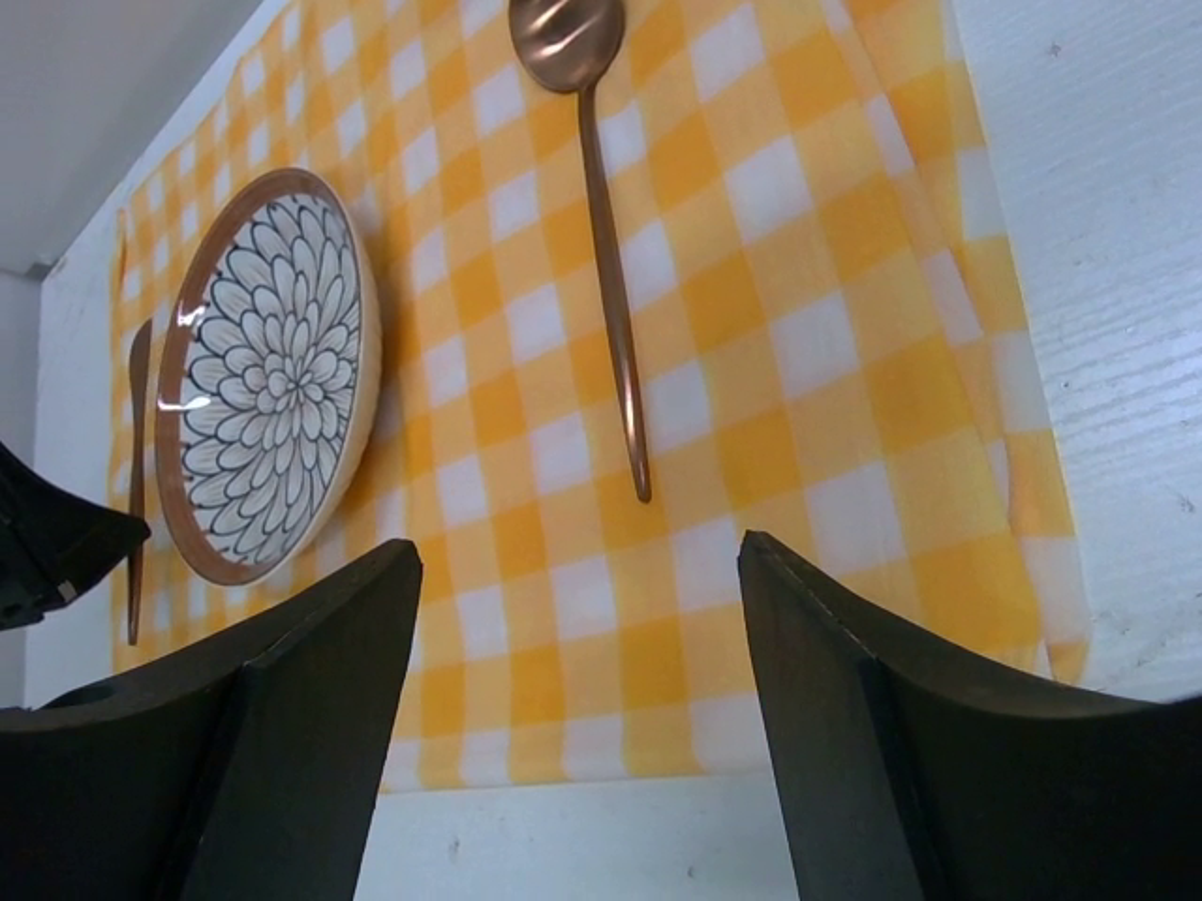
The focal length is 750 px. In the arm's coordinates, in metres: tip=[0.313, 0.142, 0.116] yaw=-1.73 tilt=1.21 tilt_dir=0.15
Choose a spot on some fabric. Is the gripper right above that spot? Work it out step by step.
Fabric: at (846, 395)
Going straight down, the gripper lands at: (780, 571)
Gap right in the image ≈ 0.027 m
Gap up in the image ≈ 0.047 m
Image right, in the arm's axes = (cos(yaw), sin(yaw)) = (cos(-1.73), sin(-1.73)) = (-0.159, -0.987)
Image up, in the arm's axes = (-sin(yaw), cos(yaw)) = (0.987, -0.159)
Move = gap right * image right + gap up * image up = 0.027 * (-0.159, -0.987) + 0.047 * (0.987, -0.159) = (0.042, -0.034) m
Target = tip + move = (0.313, 0.142) + (0.042, -0.034) = (0.355, 0.108) m
Distance to move = sqrt(0.042^2 + (-0.034)^2) = 0.054 m
Lined up (within 0.02 m)? 0.054 >= 0.02, so no
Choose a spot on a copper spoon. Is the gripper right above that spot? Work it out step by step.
Copper spoon: at (566, 38)
Going straight down, the gripper lands at: (780, 571)
Gap right in the image ≈ -0.060 m
Gap up in the image ≈ 0.203 m
Image right, in the arm's axes = (cos(yaw), sin(yaw)) = (cos(-1.73), sin(-1.73)) = (-0.159, -0.987)
Image up, in the arm's axes = (-sin(yaw), cos(yaw)) = (0.987, -0.159)
Move = gap right * image right + gap up * image up = -0.060 * (-0.159, -0.987) + 0.203 * (0.987, -0.159) = (0.210, 0.027) m
Target = tip + move = (0.313, 0.142) + (0.210, 0.027) = (0.523, 0.169) m
Distance to move = sqrt(0.210^2 + 0.027^2) = 0.212 m
Lined up (within 0.02 m)? 0.212 >= 0.02, so no
